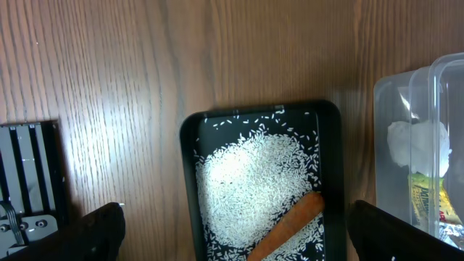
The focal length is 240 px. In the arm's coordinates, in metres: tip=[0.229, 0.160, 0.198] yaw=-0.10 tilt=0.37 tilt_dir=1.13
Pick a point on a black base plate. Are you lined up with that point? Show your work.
Black base plate: pixel (29, 174)
Where the gripper would land: (211, 140)
Gap right in the image ≈ -0.205 m
Gap up in the image ≈ -0.036 m
Image right, in the arm's axes = (cos(yaw), sin(yaw)) = (cos(-0.10), sin(-0.10)) = (0.995, -0.100)
Image up, in the arm's axes = (-sin(yaw), cos(yaw)) = (0.100, 0.995)
Move = gap right * image right + gap up * image up = -0.205 * (0.995, -0.100) + (-0.036) * (0.100, 0.995) = (-0.208, -0.015) m
Target = tip + move = (0.229, 0.160) + (-0.208, -0.015) = (0.021, 0.145) m
Length of the move = sqrt((-0.208)^2 + (-0.015)^2) = 0.209 m
Lined up (within 0.02 m)? 0.209 >= 0.02, so no
